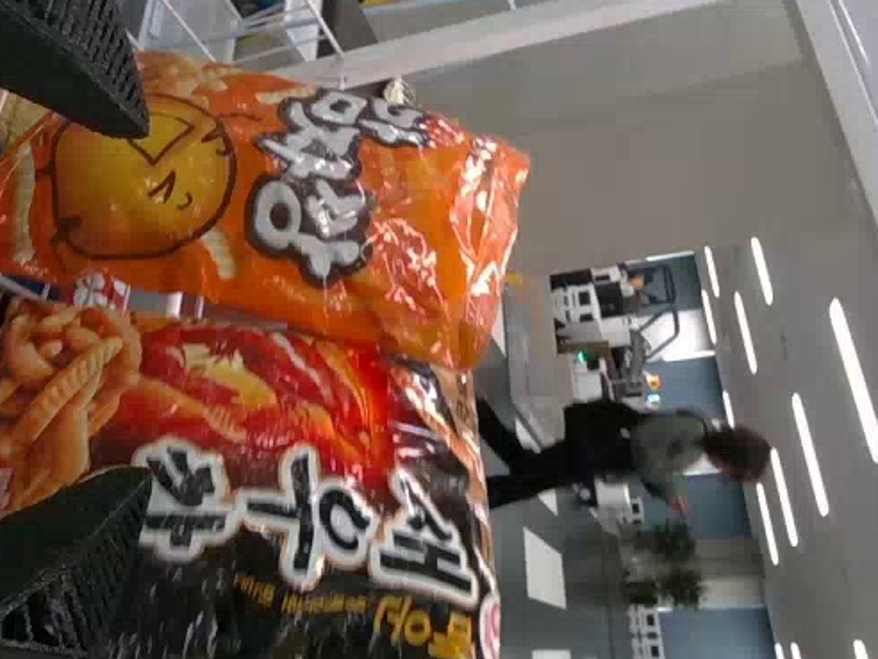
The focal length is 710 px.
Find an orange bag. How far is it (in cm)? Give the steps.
Pixel: (341, 215)
Opposite edges: (11, 147), (509, 250)
Size in pixels = sqrt((509 - 11)^2 + (250 - 147)^2) = 509 px
True size: about 21.7 cm
Depth = focal length * true size / size in pixels = 710 * 21.7 / 509 = 30.3 cm
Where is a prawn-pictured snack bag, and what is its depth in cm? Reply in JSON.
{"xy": [314, 563], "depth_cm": 21.7}
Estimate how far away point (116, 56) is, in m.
0.139
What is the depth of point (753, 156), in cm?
192.6
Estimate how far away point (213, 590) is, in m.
0.206
